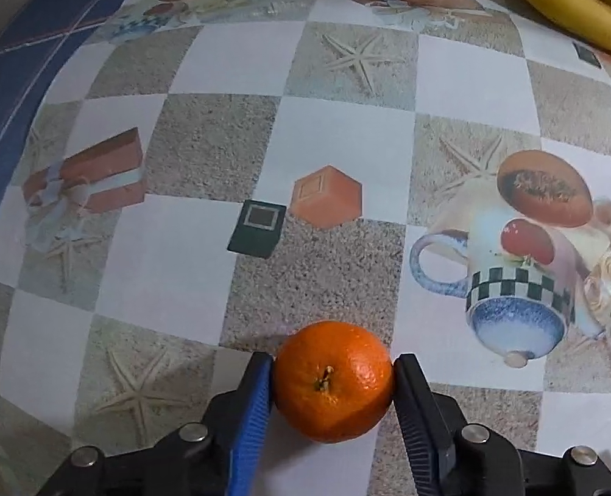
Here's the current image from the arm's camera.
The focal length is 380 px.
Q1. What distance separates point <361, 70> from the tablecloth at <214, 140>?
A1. 8.4 centimeters.

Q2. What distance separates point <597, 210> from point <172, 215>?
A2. 20.3 centimeters.

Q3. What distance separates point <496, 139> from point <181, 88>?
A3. 16.8 centimeters.

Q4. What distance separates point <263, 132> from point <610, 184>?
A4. 17.9 centimeters.

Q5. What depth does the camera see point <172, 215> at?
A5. 16.3 centimeters.

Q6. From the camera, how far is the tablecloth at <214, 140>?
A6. 17.4 centimeters.

